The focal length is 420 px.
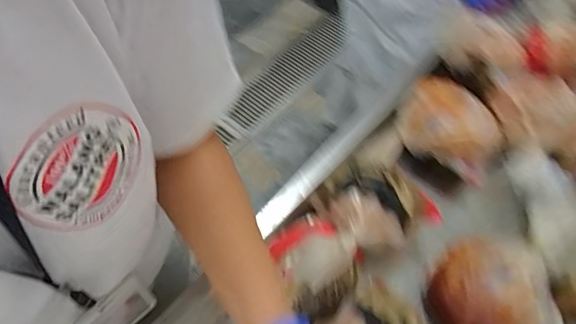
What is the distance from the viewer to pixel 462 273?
1.644 feet

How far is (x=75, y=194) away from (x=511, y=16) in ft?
2.672

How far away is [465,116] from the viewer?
1.972 feet

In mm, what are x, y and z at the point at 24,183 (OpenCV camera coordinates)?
(-139, 11, 213)

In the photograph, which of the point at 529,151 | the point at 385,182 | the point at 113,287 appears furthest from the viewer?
the point at 529,151

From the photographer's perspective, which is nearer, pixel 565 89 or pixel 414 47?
pixel 565 89

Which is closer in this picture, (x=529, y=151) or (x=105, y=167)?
(x=105, y=167)

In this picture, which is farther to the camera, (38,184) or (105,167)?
(105,167)

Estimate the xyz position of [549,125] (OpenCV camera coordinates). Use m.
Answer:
(0.363, -0.049, 0.609)

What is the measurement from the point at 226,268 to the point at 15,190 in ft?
0.589

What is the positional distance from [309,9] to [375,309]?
191.6cm

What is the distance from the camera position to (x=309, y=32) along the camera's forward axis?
2.035 meters

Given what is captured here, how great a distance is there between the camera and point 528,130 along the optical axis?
0.598 metres

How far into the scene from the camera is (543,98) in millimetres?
631

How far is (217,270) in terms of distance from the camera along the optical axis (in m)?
0.352

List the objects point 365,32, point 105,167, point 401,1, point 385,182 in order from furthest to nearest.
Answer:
1. point 365,32
2. point 401,1
3. point 385,182
4. point 105,167

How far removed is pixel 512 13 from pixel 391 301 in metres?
0.609

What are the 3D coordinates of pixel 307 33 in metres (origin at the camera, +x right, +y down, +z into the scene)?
(0.088, -0.601, 2.031)

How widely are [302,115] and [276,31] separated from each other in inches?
24.08

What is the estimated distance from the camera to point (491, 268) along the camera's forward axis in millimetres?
491

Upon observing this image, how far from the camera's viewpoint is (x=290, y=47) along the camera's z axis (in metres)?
2.026

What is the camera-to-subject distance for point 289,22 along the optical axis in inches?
82.77

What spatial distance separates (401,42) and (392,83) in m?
0.114
